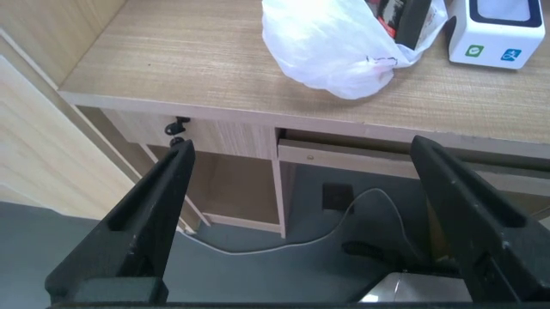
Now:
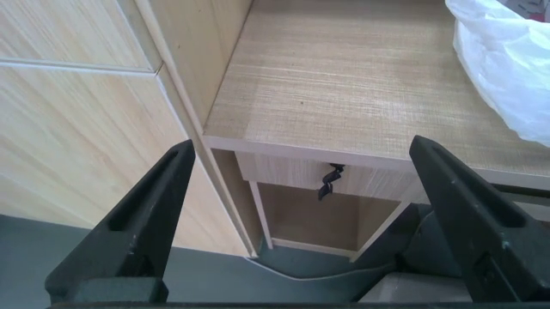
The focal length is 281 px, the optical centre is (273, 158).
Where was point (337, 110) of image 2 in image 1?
[176, 70]
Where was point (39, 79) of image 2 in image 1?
out of view
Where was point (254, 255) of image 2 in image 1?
[190, 230]
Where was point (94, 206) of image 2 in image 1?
[18, 173]
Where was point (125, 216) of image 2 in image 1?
on the gripper
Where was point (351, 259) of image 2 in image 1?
[282, 235]
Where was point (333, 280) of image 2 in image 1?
[264, 254]
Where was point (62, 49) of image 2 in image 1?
out of view
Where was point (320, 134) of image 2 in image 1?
[155, 89]
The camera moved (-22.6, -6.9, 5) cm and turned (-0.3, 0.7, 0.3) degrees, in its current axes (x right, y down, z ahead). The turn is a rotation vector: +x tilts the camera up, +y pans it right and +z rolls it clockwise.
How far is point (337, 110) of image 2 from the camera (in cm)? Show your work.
In image 1: (176, 70)
Lens distortion: small
With the camera's turn undone = (176, 70) rotated by (0.3, -0.7, -0.3) degrees = (172, 69)
Parallax in x = 172 - 337 = -165 px
Pixels from centre = 172 - 273 = -101 px
Depth = (focal length * move right - pixels from centre * move ahead) / parallax = (281 * (-22.6) - (-101) * 5) / (-165) = (-6350.6 - (-505)) / (-165) = -5845.6 / (-165) = 35.4 cm
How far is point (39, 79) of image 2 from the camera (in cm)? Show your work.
In image 1: out of view, so can't triangulate
Depth by eye ~ 26.8 cm
